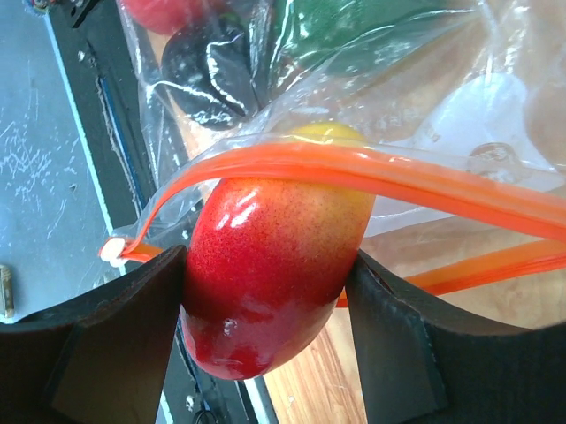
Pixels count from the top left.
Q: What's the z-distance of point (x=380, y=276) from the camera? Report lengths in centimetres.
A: Its depth is about 10.7 centimetres.
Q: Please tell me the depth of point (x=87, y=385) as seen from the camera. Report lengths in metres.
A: I'd say 0.072 metres.
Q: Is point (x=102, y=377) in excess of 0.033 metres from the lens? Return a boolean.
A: True
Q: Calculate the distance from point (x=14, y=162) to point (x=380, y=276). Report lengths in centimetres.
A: The distance is about 54.5 centimetres.
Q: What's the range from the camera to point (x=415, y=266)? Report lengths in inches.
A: That's 7.5 inches.
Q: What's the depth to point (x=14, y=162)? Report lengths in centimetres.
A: It's roughly 46.9 centimetres from the lens.
